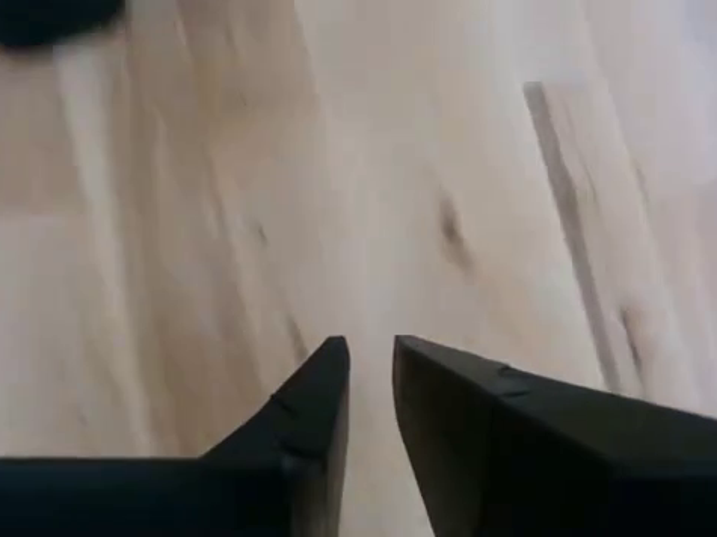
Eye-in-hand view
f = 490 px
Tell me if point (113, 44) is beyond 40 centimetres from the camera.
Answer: No
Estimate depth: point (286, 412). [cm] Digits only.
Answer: 7.0
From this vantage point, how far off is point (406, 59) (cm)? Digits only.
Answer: 20.1
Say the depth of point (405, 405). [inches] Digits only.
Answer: 3.9
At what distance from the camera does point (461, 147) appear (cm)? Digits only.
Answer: 20.2
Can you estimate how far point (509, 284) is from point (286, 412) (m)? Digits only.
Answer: 0.147
